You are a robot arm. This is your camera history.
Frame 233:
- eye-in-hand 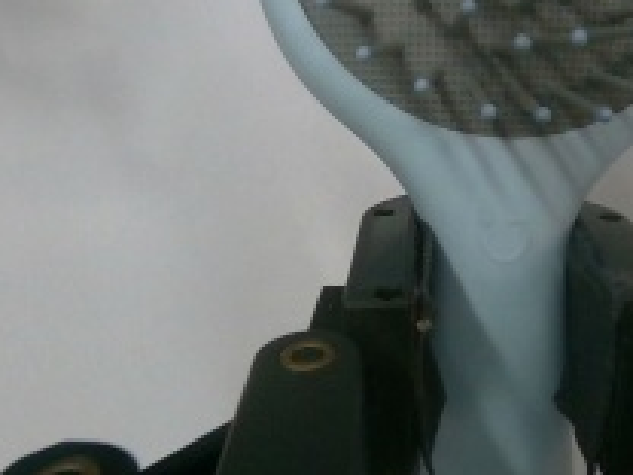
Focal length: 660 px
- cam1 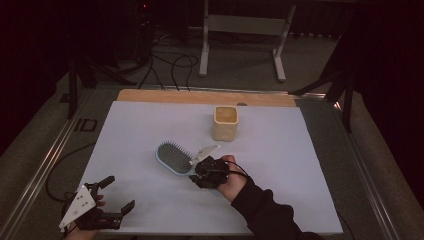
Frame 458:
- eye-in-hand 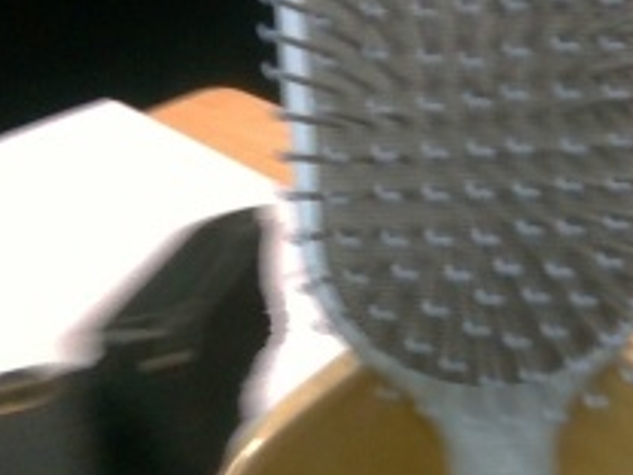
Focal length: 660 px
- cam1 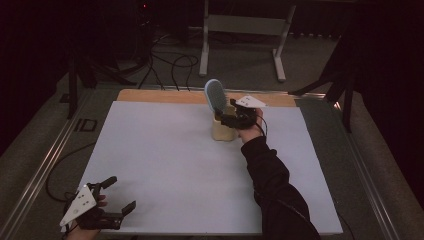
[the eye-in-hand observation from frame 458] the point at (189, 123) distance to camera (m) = 0.529
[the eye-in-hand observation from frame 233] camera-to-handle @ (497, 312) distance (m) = 0.079
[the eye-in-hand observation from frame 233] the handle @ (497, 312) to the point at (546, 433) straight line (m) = 0.017
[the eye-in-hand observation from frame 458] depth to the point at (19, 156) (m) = 0.469
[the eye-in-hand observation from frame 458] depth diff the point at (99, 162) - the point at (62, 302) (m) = 0.115
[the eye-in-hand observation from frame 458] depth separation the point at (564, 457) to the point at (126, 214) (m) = 0.251
